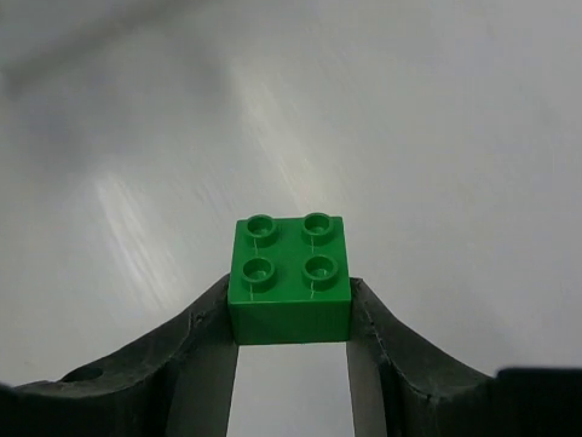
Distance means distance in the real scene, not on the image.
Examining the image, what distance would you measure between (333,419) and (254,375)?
6.5 centimetres

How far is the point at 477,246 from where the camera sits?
353mm

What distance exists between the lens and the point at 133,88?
393 mm

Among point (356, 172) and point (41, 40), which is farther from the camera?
point (41, 40)

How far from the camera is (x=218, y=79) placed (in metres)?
0.390

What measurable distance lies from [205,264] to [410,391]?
1.031 feet

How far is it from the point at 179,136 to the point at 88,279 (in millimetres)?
131

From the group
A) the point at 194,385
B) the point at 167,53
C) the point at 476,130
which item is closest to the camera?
the point at 194,385

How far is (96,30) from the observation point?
39.3 cm

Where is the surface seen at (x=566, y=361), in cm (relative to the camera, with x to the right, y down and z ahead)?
(20.1, 10.4, 33.4)

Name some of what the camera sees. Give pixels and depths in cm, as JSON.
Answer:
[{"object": "brick", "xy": [289, 281], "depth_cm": 12.7}]

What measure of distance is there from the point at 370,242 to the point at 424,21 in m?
0.189

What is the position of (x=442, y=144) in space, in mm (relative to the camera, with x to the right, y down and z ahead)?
(118, -58, 368)

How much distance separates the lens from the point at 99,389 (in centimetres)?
6.6

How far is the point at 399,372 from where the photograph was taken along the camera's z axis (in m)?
0.074

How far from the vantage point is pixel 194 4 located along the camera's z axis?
1.314 ft

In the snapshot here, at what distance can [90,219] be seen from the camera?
377 millimetres

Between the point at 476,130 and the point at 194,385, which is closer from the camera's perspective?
the point at 194,385
